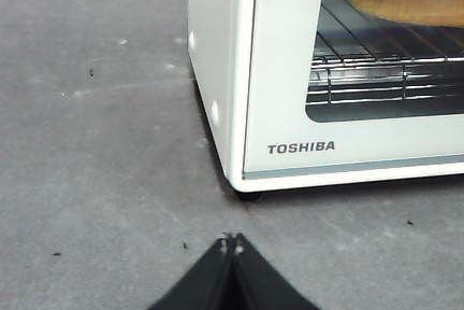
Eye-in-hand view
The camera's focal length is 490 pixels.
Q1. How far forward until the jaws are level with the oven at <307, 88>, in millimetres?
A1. 149 mm

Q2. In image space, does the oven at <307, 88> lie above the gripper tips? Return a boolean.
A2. true

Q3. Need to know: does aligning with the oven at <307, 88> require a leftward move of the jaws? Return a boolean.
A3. false

